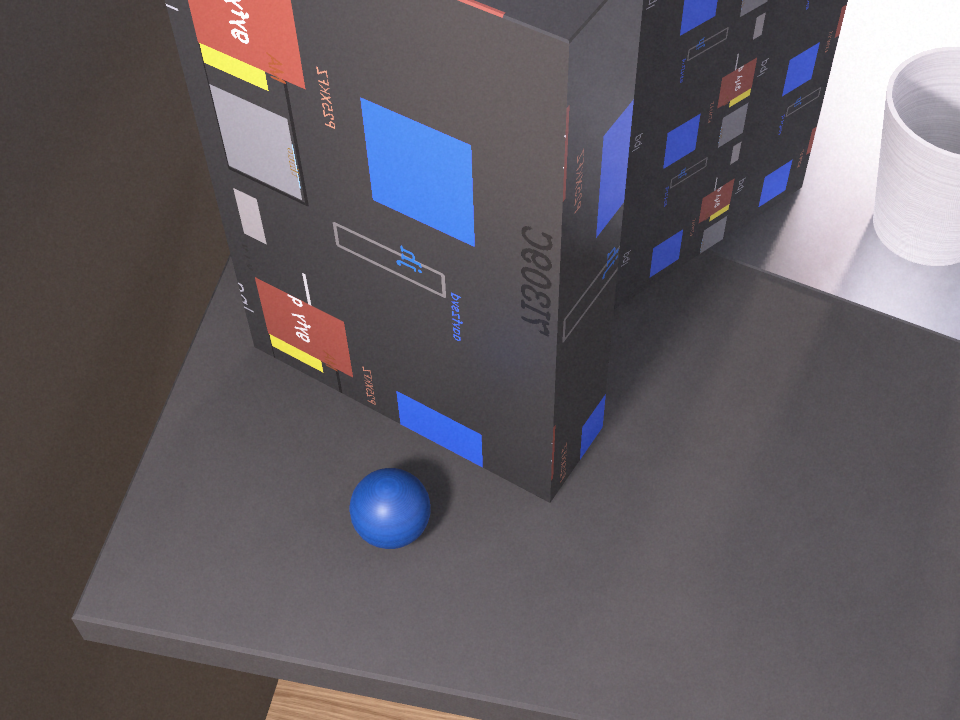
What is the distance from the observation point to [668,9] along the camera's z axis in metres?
0.59

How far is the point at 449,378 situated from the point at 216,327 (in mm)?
174

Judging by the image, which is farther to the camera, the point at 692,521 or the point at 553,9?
the point at 692,521

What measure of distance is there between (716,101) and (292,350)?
0.26m

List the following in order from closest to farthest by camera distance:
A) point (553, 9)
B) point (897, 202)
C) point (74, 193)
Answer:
1. point (553, 9)
2. point (897, 202)
3. point (74, 193)

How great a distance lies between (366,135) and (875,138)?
1.354 feet

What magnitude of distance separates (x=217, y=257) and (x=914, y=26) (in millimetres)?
556

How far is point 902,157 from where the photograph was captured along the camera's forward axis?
0.71 meters

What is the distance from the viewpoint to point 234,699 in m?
1.33

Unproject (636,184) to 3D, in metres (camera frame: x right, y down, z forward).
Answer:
(0.079, -0.089, 0.676)

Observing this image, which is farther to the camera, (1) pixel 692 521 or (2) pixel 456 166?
(1) pixel 692 521

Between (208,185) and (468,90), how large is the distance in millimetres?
589

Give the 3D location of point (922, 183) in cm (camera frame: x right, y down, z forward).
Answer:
(23.6, -9.4, 71.0)

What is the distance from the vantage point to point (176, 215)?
3.220 feet

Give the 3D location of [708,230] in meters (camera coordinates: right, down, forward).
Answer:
(0.131, -0.074, 0.760)

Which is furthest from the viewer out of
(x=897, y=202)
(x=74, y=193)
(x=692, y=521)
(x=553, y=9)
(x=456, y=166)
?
(x=74, y=193)

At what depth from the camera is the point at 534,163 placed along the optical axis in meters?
0.49

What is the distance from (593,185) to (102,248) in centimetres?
45.1

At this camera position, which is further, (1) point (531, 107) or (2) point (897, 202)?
(2) point (897, 202)

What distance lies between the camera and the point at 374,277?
0.62 m

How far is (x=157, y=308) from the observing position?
974 mm

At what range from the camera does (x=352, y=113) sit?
53.5 cm

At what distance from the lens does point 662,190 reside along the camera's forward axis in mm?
697
